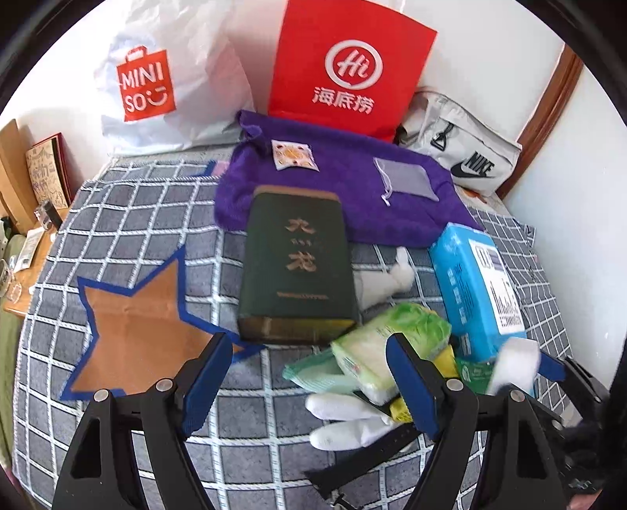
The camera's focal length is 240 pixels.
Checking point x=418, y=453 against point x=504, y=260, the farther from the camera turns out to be point x=504, y=260.
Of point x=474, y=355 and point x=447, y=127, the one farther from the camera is point x=447, y=127.
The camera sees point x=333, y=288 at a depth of 156 millimeters.
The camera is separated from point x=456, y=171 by 418 millimeters.
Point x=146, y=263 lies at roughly 195 millimeters from the camera.
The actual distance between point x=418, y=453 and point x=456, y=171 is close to 488 millimeters.
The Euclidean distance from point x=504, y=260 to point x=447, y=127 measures 271 millimeters.
